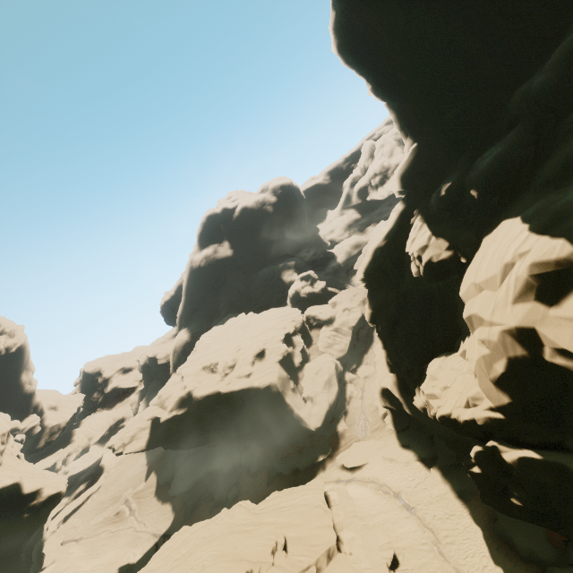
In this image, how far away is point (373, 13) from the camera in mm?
18078

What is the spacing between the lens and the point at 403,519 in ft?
74.9

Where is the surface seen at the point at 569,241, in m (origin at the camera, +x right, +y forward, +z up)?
(10.66, 10.78, 1.70)

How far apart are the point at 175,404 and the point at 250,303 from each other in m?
32.3

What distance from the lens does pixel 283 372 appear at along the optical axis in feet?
136

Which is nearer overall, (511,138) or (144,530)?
(511,138)

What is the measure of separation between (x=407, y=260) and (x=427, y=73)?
489 inches

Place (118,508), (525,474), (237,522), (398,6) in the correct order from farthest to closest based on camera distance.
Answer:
(118,508) > (237,522) > (398,6) > (525,474)

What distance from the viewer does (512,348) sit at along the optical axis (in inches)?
486

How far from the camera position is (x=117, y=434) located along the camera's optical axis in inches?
1861

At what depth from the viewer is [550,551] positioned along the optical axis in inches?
642

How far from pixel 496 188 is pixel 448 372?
36.4 feet

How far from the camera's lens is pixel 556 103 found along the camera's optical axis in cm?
1440

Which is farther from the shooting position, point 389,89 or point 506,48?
point 389,89

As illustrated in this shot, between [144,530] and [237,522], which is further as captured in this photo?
[144,530]

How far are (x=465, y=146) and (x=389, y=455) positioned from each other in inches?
1117

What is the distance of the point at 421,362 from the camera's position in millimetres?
24000

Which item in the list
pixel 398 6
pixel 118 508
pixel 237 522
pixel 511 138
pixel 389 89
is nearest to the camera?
pixel 511 138

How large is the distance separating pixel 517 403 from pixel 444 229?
10.6 meters

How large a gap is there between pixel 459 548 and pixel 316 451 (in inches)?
695

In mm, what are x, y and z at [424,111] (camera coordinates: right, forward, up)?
(9528, 19734, 12056)

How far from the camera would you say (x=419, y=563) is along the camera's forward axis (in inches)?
771

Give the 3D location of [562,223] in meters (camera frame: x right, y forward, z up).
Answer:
(11.03, 11.44, 2.52)
